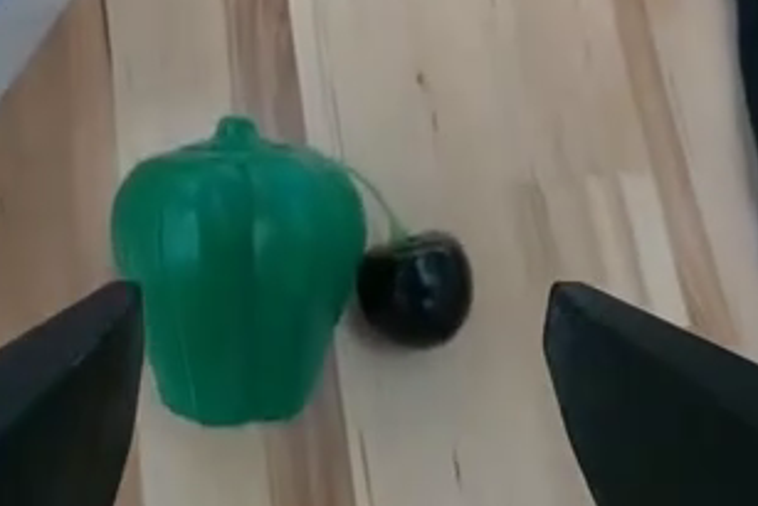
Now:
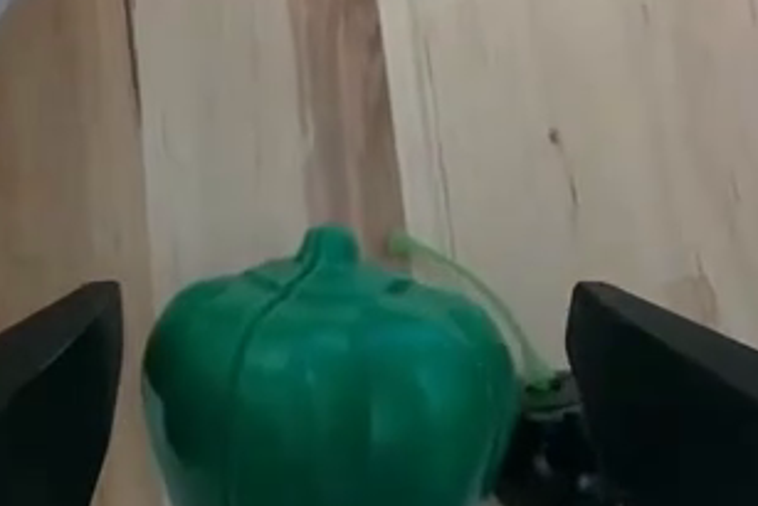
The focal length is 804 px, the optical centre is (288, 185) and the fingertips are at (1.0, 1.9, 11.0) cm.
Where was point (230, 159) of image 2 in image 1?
[178, 101]
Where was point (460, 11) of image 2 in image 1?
out of view
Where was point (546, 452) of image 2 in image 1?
[400, 283]
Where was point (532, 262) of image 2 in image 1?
[404, 172]
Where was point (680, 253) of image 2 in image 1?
[518, 164]
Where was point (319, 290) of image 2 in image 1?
[223, 144]
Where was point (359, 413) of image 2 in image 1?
[246, 224]
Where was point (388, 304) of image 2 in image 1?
[271, 152]
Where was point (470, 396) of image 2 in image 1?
[324, 212]
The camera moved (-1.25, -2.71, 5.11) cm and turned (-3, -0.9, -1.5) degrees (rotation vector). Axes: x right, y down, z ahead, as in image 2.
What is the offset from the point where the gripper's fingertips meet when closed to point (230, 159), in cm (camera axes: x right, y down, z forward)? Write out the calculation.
Match in image 1: (178, 101)
Lens distortion: small
With the camera's turn undone = (178, 101) rotated by (3, 0.9, 1.5) degrees = (193, 56)
Shift in y = 56 - 159 = -103 px
Pixels from centre = 56 - 185 = -129 px
Depth = (focal length × move down - pixels from centre × move ahead) / shift = (804 × (-2.71) - (-129) × 5.11) / (-103) = (-2178.84 - (-659.19)) / (-103) = -1519.65 / (-103) = 14.8 cm
Right of the camera = (x - centre x) × depth / focal length = (230 - 288) × 14.8 / 804 = -1.1 cm
Down from the camera = (y - centre y) × depth / focal length = (159 - 185) × 14.8 / 804 = -0.5 cm
From the fingertips = (right, down, depth) - fingertips = (-1.1, -0.5, 14.8) - (1.0, 1.9, 11.0) = (-2.1, -2.4, 3.8) cm
Would the fingertips close on that exact spot? no
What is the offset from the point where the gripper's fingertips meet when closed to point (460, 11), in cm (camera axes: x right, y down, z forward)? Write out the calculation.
Match in image 1: out of view, so can't triangulate
Depth ≈ 15.4 cm
Right of the camera = (x - centre x) × depth / focal length = (460 - 288) × 15.4 / 804 = 3.3 cm
Down from the camera = (y - centre y) × depth / focal length = (11 - 185) × 15.4 / 804 = -3.3 cm
From the fingertips = (right, down, depth) - fingertips = (3.3, -3.3, 15.4) - (1.0, 1.9, 11.0) = (2.3, -5.2, 4.4) cm
Would the fingertips close on that exact spot? no
